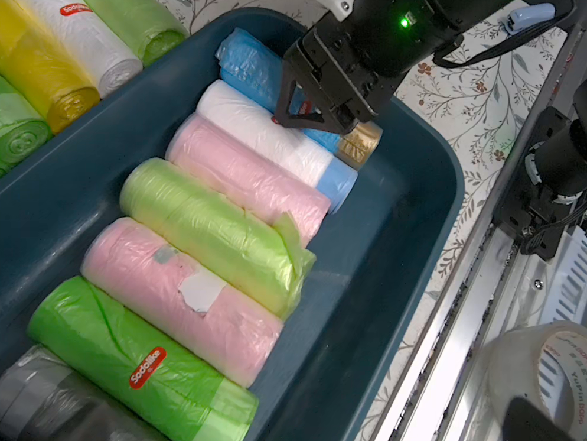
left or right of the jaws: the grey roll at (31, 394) Left.
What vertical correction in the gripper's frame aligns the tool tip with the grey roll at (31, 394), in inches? Down by 4.0 in.
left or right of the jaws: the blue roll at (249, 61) Left.
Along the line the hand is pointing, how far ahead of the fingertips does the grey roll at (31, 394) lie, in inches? 3.4 in.
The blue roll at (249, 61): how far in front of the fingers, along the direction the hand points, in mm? 290 mm.
